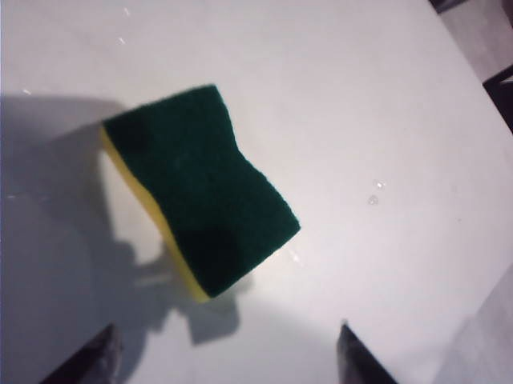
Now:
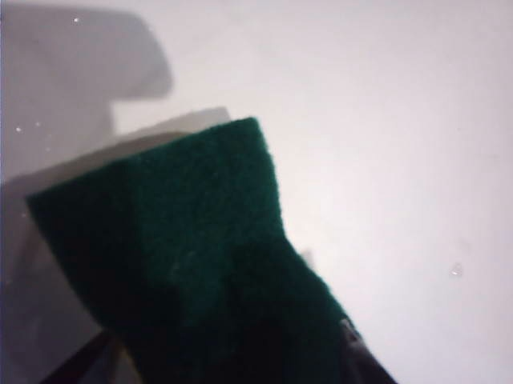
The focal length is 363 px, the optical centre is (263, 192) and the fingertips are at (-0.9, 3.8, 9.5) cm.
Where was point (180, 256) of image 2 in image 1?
[180, 154]
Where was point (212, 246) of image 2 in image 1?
[196, 151]
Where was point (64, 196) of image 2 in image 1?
[123, 121]
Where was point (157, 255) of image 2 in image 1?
[168, 153]
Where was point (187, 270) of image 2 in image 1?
[183, 161]
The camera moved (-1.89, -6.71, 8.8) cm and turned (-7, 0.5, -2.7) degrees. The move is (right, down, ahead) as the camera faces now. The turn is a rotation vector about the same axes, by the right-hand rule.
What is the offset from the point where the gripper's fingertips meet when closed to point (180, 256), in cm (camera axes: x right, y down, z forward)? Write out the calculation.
In image 1: (180, 154)
Lens distortion: small
Without the rotation = (180, 154) rotated by (7, -0.5, 2.7) degrees = (178, 104)
Parallax in y = 104 - 256 = -152 px
Pixels from centre = 104 - 192 = -88 px
Depth = (focal length * move down - pixels from centre * move ahead) / parallax = (363 * (-6.71) - (-88) * 8.8) / (-152) = (-2435.73 - (-774.4)) / (-152) = -1661.33 / (-152) = 10.9 cm
Right of the camera = (x - centre x) * depth / focal length = (180 - 263) * 10.9 / 363 = -2.5 cm
Down from the camera = (y - centre y) * depth / focal length = (256 - 192) * 10.9 / 363 = 1.9 cm
From the fingertips = (right, down, depth) - fingertips = (-2.5, 1.9, 10.9) - (-0.9, 3.8, 9.5) = (-1.6, -1.9, 1.4) cm
Between the fingers? no
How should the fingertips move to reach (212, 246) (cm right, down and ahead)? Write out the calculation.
In image 1: (196, 151)
Lens distortion: small
Without the rotation = (196, 151) rotated by (7, -0.5, 2.7) degrees = (194, 102)
Parallax in y = 102 - 246 = -144 px
Pixels from centre = 102 - 192 = -90 px
Depth = (focal length * move down - pixels from centre * move ahead) / parallax = (363 * (-6.71) - (-90) * 8.8) / (-144) = (-2435.73 - (-792)) / (-144) = -1643.73 / (-144) = 11.4 cm
Right of the camera = (x - centre x) * depth / focal length = (212 - 263) * 11.4 / 363 = -1.6 cm
Down from the camera = (y - centre y) * depth / focal length = (246 - 192) * 11.4 / 363 = 1.7 cm
From the fingertips = (right, down, depth) - fingertips = (-1.6, 1.7, 11.4) - (-0.9, 3.8, 9.5) = (-0.7, -2.1, 1.9) cm
Between the fingers? no
